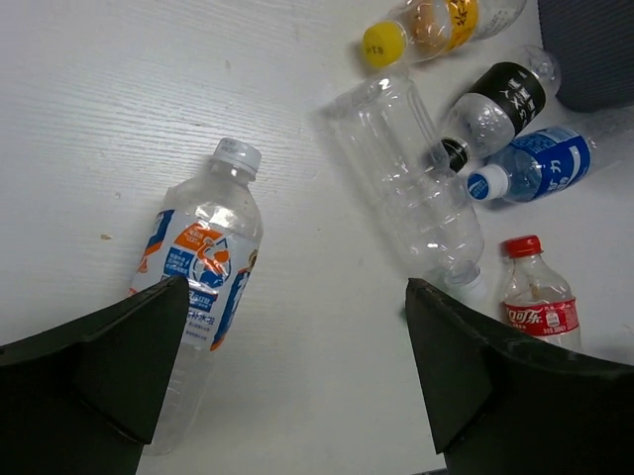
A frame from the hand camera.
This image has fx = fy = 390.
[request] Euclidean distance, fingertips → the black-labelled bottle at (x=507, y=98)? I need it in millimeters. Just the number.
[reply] 285
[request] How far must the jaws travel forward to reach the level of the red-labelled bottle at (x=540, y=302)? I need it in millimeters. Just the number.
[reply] 111
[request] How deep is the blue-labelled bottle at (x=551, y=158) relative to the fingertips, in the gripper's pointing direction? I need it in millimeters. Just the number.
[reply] 194
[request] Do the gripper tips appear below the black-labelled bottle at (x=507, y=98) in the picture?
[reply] yes
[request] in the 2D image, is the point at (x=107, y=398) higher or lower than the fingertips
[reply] lower
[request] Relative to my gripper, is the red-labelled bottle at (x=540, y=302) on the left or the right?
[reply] right
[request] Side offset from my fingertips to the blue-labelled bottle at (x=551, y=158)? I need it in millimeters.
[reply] right 219
